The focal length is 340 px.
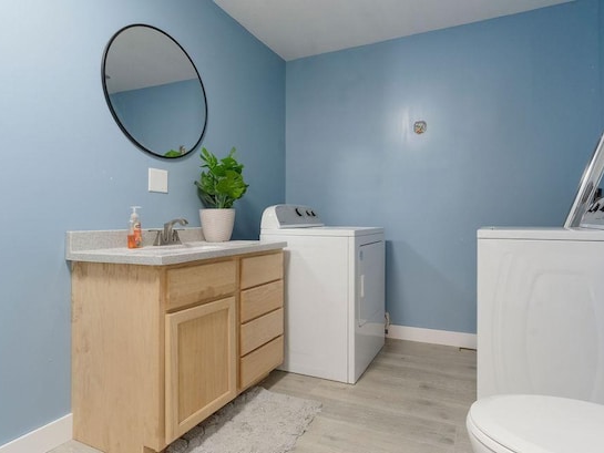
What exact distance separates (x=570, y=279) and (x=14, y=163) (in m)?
2.22

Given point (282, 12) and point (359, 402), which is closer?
point (359, 402)

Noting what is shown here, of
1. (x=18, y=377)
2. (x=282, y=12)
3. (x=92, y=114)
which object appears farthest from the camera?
(x=282, y=12)

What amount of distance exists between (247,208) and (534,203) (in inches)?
82.6

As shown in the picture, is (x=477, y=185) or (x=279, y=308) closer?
(x=279, y=308)

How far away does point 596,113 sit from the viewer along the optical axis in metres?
2.28

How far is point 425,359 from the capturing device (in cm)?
238

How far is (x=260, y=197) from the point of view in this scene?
2.88 metres

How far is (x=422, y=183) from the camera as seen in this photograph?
8.96 feet

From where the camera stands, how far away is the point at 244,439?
148 centimetres

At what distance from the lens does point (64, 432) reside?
1.46 meters

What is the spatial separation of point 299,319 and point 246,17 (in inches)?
85.6

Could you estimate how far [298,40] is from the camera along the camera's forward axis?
2.85 meters

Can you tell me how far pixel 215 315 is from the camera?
1539 millimetres

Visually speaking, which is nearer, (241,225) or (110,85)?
(110,85)

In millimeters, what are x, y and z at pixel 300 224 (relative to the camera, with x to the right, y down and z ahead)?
(-7, -16, 2481)

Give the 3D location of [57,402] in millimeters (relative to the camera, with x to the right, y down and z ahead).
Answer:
(-1024, 737, 1448)

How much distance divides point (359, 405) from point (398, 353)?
814 mm

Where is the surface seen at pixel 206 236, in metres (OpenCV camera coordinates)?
(-0.59, 0.06, 2.12)

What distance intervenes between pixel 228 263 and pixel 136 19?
4.46ft

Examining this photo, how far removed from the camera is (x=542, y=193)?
2.41m

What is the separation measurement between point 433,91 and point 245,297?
2.15 m

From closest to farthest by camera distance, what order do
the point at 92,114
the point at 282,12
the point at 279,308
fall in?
the point at 92,114 → the point at 279,308 → the point at 282,12
